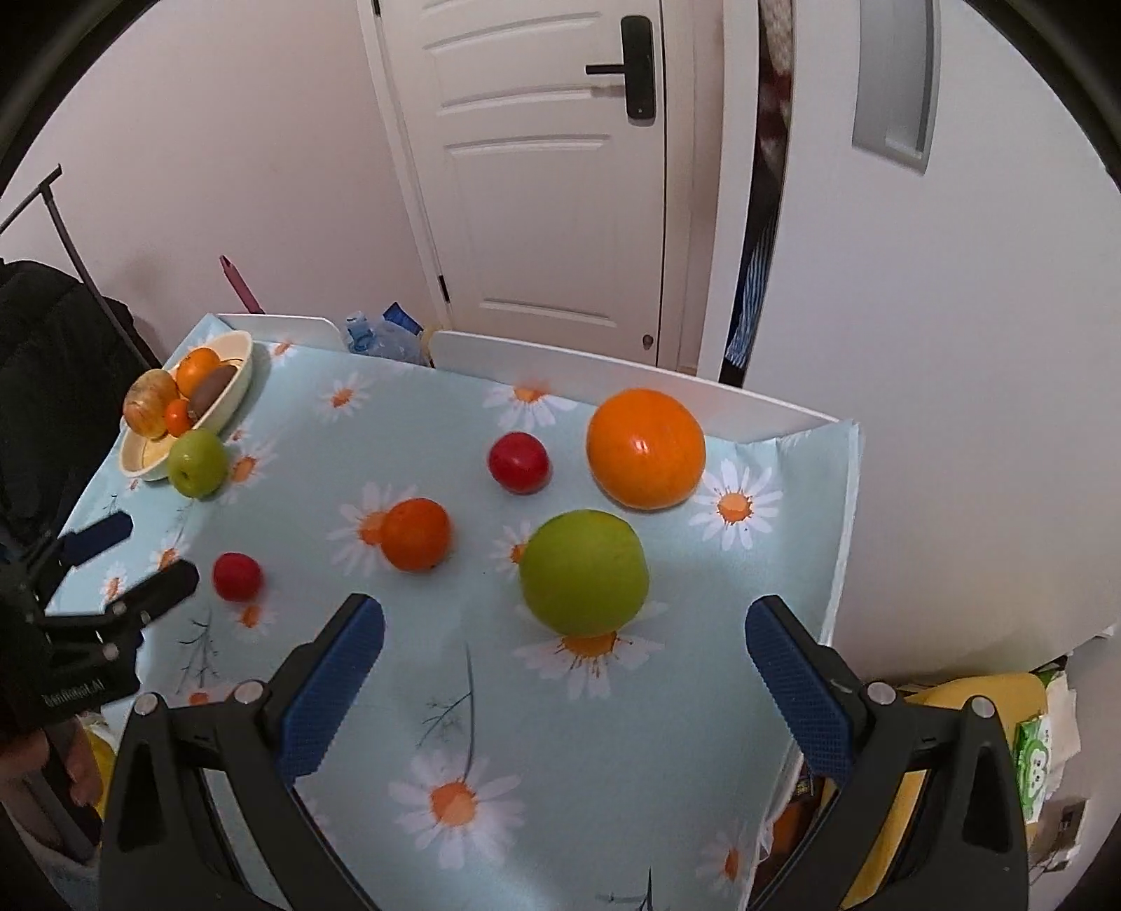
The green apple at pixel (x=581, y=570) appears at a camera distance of 155 mm.
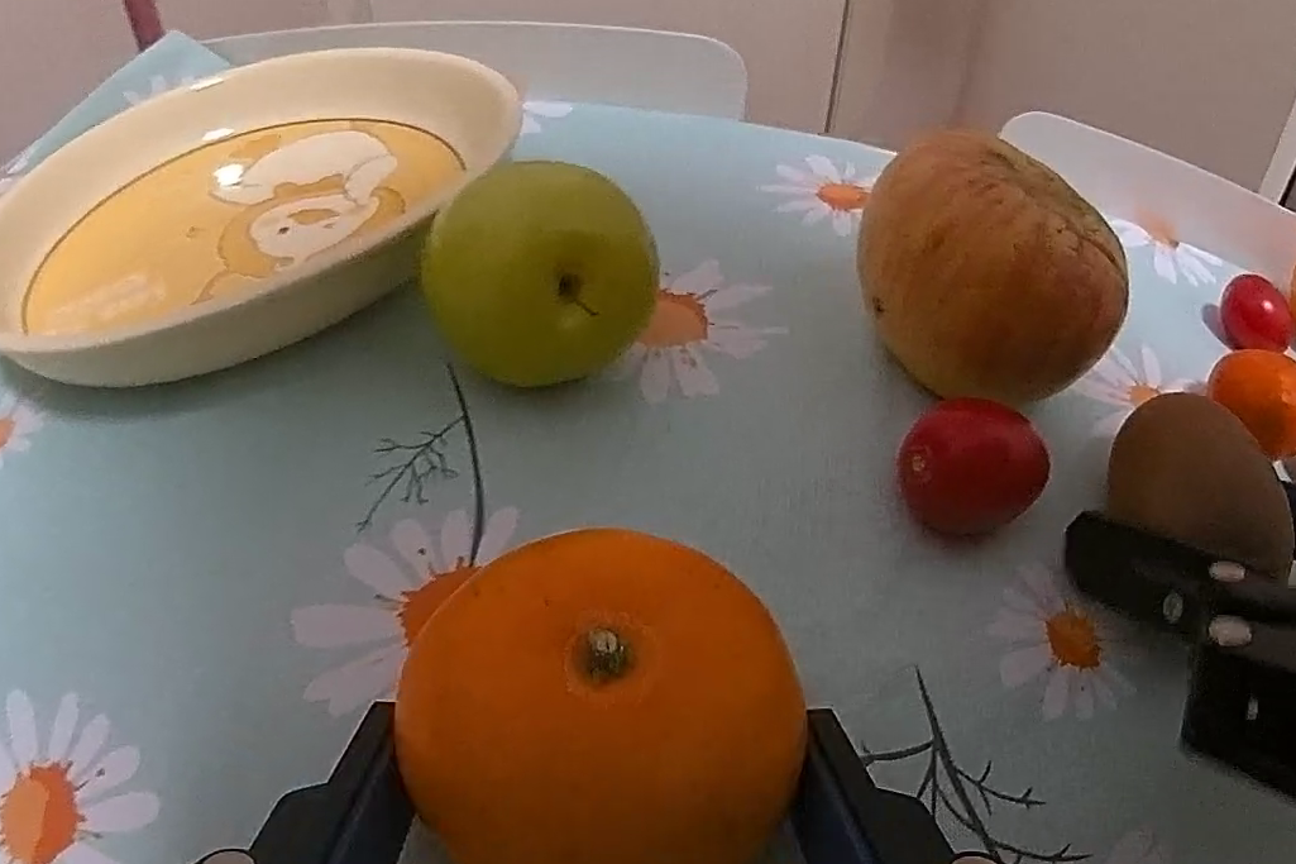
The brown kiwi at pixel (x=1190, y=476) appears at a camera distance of 129 mm.
